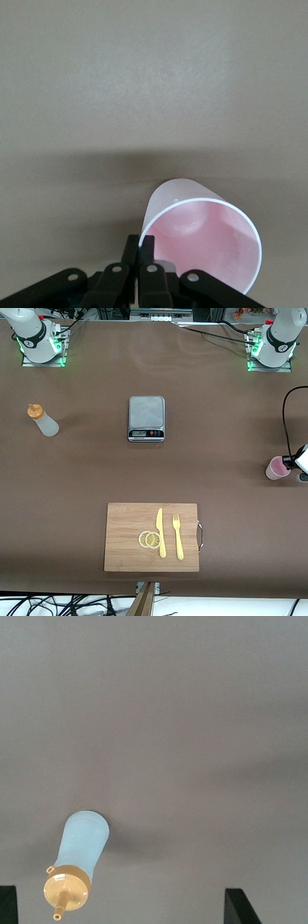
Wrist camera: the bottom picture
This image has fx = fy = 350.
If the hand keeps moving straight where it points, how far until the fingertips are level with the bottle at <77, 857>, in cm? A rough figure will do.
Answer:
28cm
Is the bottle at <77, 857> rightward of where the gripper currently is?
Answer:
Nope
